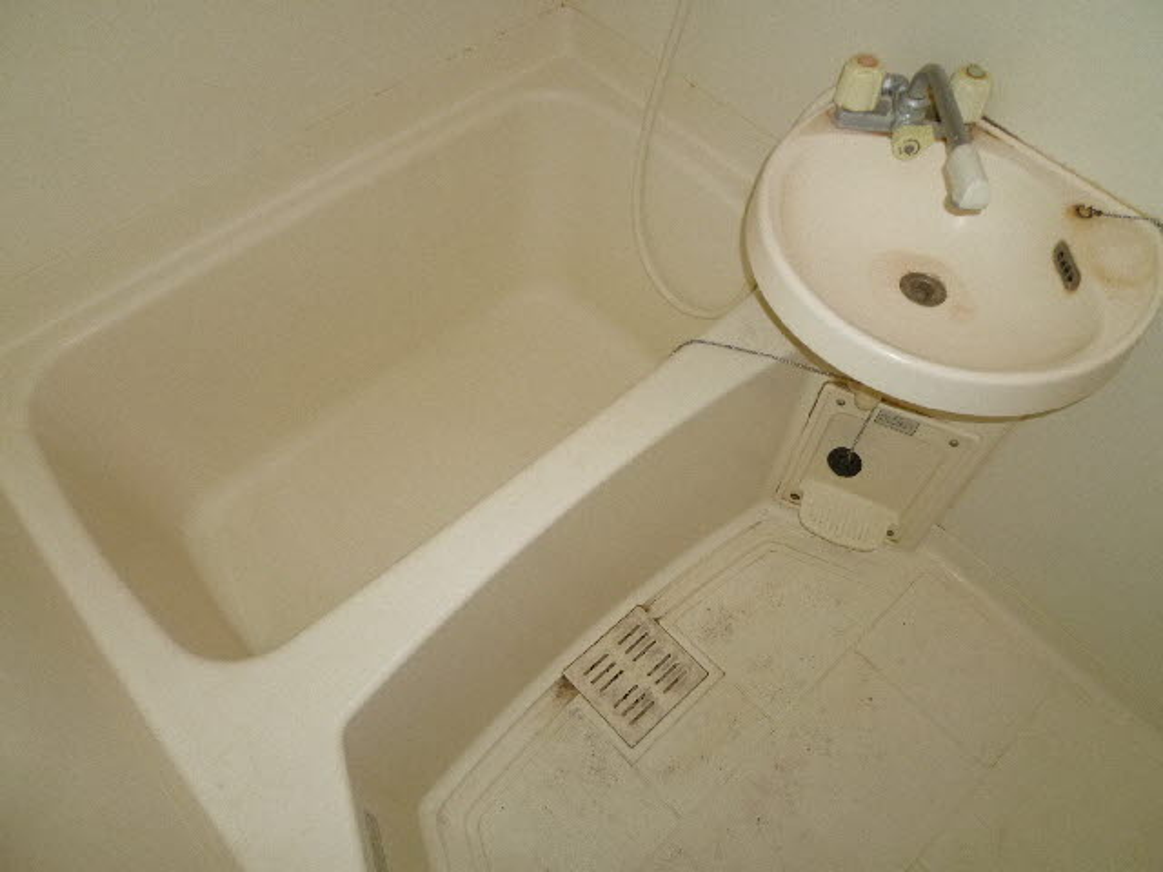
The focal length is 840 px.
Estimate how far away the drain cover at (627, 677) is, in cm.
130.6
